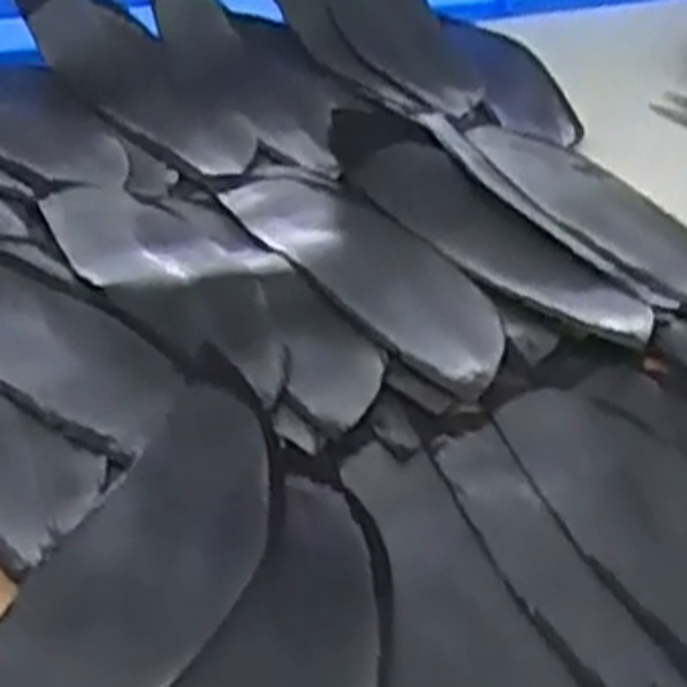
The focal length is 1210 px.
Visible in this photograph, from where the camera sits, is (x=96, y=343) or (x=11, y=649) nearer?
(x=11, y=649)

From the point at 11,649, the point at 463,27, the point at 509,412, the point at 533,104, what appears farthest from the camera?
the point at 463,27

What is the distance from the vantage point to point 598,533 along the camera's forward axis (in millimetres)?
328

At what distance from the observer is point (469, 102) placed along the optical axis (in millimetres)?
531

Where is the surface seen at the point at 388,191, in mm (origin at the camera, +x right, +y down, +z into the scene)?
(17, -56, 459)

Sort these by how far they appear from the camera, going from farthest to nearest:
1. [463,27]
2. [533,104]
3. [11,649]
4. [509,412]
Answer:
1. [463,27]
2. [533,104]
3. [509,412]
4. [11,649]

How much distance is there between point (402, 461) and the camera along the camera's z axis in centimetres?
35.4

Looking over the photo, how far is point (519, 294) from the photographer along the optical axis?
411 mm

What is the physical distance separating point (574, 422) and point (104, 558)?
0.147 m

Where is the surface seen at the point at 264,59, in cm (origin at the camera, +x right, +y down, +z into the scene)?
(-3.4, -12.3, 54.3)

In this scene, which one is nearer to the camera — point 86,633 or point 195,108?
point 86,633

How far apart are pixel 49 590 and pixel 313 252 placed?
169 mm

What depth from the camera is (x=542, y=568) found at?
12.52 inches

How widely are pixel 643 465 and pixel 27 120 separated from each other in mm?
280

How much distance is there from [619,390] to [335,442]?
0.305 ft

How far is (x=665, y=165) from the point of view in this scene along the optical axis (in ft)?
1.795

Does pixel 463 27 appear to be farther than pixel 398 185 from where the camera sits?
Yes

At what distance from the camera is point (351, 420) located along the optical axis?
36.3cm

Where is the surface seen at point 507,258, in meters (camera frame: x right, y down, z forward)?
(0.058, -0.030, 0.429)

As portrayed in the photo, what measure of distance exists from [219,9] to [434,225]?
0.579ft

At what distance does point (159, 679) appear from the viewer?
28.4 centimetres

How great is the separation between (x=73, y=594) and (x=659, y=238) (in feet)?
0.866

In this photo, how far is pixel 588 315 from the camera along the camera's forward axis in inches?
15.96
